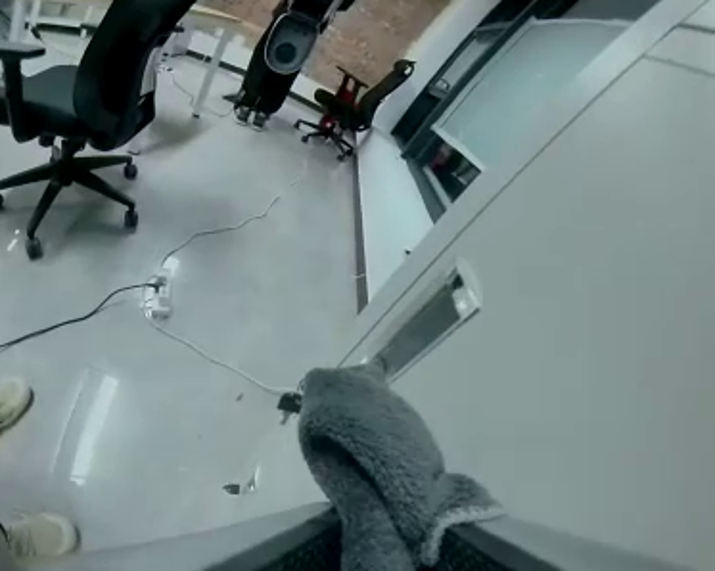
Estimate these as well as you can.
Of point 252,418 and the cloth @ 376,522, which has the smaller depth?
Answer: the cloth @ 376,522
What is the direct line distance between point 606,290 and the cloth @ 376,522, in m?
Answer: around 0.102 m
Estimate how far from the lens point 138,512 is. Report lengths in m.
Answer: around 0.448 m
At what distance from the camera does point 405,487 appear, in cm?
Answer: around 7.0 cm
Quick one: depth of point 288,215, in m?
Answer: around 1.614 m
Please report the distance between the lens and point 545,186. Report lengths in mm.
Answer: around 114 mm
